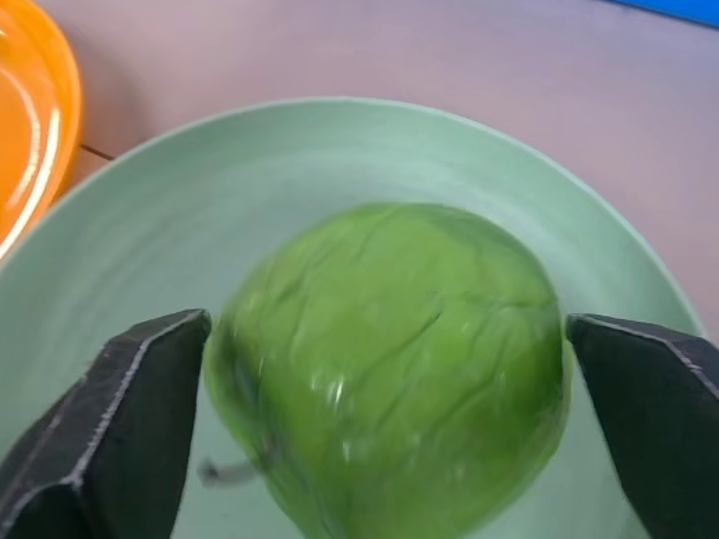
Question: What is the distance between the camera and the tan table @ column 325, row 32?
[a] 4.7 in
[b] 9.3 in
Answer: [b] 9.3 in

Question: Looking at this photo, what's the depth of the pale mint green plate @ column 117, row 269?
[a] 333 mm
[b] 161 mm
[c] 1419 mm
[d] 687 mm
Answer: [b] 161 mm

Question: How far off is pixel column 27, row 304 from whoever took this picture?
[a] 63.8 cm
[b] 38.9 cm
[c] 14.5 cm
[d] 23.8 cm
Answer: [c] 14.5 cm

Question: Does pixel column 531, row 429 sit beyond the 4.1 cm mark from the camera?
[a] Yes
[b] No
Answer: [a] Yes

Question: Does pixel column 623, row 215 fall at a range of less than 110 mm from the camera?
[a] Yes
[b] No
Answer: [b] No

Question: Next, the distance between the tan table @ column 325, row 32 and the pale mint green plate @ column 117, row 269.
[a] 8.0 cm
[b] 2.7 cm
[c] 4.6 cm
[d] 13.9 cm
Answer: [d] 13.9 cm

